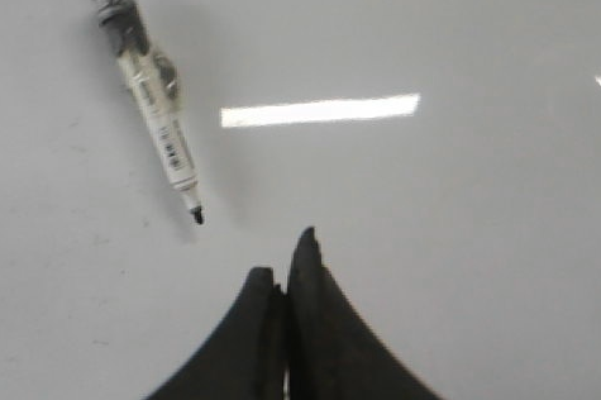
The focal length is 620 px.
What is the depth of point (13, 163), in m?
0.335
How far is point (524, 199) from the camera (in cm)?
38.3
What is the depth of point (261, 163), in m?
0.357
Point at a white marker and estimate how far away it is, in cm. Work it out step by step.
Position in the image: (152, 80)
Edges: (138, 105), (177, 87)
Span in pixels = sqrt((177 - 138)^2 + (105 - 87)^2) = 43 px
Physical span ≈ 2.4 cm
Depth = focal length * physical span / span in pixels = 620 * 2.4 / 43 = 34.6 cm
